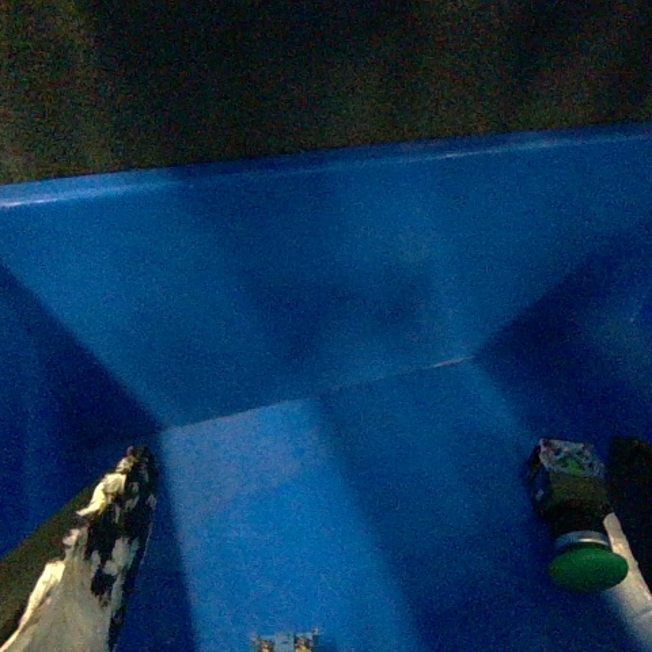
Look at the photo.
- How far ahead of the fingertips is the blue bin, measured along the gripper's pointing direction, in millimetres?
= 213
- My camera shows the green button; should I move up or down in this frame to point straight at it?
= down
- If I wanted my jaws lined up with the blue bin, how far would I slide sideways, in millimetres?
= left: 5
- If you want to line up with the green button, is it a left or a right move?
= right
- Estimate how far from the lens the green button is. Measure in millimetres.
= 269
